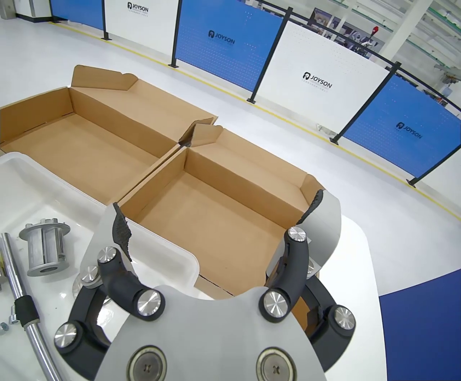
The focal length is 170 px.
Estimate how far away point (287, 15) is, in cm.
200.8
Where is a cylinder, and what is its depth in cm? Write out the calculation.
Location: (45, 249)
Opposite edges: (41, 220), (53, 273)
Apparent span = √((53 - 41)² + (273 - 220)²) = 54 px
Actual span ≈ 7.2 cm
Distance = focal length × actual span / apparent span = 170 × 7.2 / 54 = 22.7 cm
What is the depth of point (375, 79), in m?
2.06
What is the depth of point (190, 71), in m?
2.94
